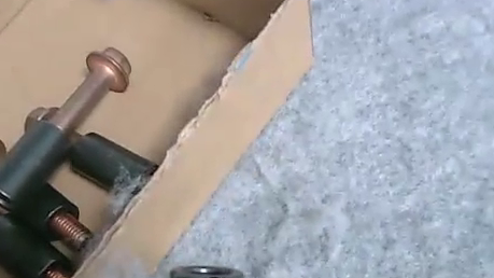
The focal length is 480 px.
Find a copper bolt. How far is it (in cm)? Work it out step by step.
Location: (108, 65)
Edge pixels: (70, 132), (119, 51)
Size in the image = sqrt((119 - 70)^2 + (132 - 51)^2) = 95 px
Physical size ≈ 4.3 cm
Distance from the camera = focal length * physical size / size in the image = 480 * 4.3 / 95 = 21.7 cm
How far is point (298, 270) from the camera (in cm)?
18.0
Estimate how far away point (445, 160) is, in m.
0.181
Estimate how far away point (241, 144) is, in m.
0.190
